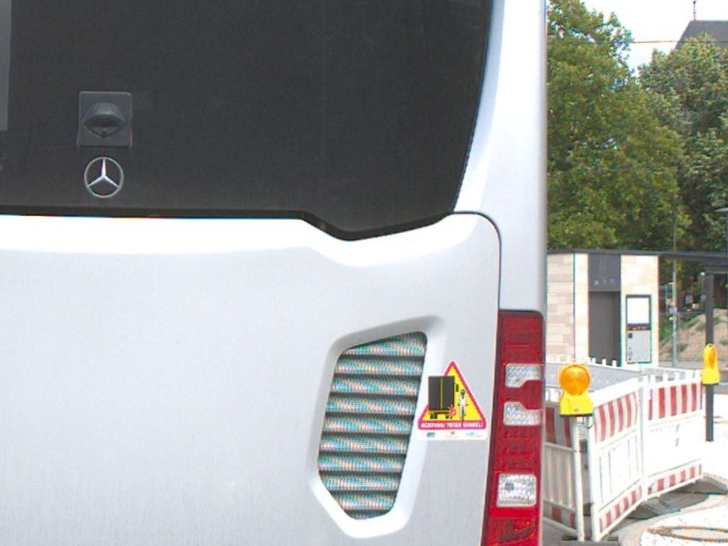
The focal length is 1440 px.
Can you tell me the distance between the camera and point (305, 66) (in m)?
3.87

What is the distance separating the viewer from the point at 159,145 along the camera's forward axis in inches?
150

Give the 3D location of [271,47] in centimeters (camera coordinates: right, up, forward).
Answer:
(-25, 57, 385)

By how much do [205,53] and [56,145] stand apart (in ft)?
1.52

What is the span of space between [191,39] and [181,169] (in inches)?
12.7

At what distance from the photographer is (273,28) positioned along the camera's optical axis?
382cm

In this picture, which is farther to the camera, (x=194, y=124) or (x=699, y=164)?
(x=699, y=164)

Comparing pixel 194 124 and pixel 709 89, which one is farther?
pixel 709 89

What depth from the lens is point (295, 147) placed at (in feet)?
12.7

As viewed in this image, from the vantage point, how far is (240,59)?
3.83 m

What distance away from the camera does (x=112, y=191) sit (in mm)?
3745

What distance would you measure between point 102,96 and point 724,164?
78566mm

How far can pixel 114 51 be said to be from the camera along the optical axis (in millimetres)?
3770

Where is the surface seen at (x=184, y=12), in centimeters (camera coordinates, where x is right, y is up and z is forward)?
(-47, 66, 380)

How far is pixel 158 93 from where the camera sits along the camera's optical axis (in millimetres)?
3788

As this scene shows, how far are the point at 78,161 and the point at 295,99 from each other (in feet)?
1.94

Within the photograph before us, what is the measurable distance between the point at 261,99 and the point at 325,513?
106 cm

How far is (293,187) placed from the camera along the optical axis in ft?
12.5

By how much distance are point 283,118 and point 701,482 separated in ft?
36.0

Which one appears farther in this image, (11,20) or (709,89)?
(709,89)

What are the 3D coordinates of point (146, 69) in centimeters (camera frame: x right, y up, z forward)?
(-57, 51, 377)
